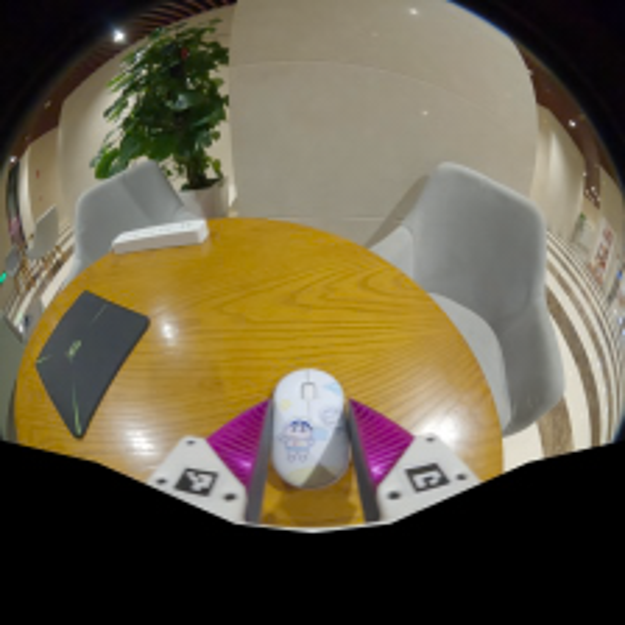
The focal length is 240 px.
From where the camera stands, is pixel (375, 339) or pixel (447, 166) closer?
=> pixel (375, 339)
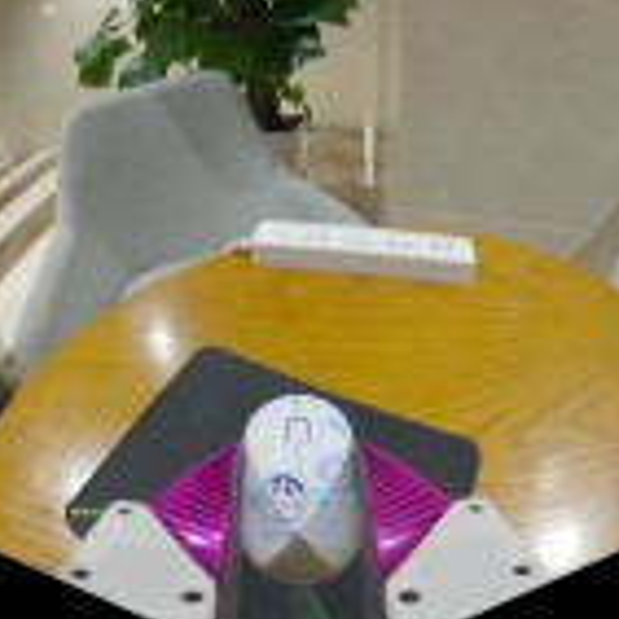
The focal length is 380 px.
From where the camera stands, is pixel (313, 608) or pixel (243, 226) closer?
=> pixel (313, 608)
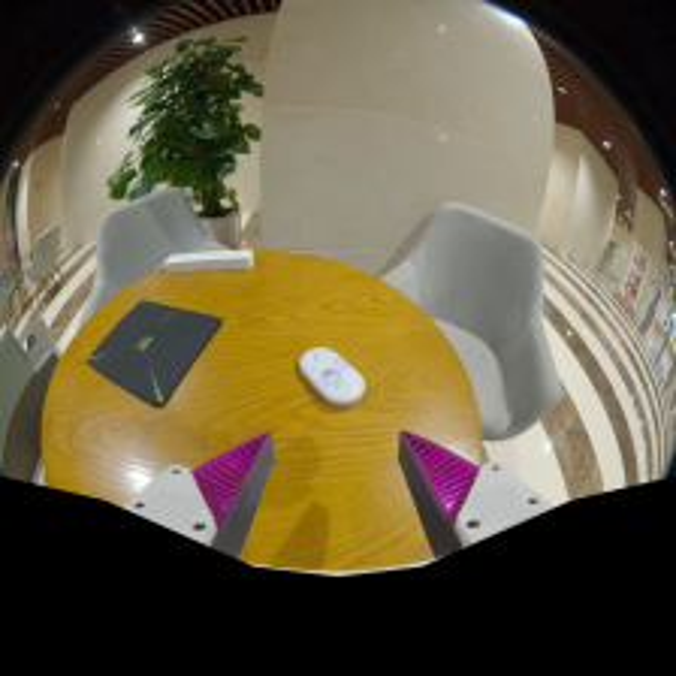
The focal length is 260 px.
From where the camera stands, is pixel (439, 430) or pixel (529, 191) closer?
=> pixel (439, 430)
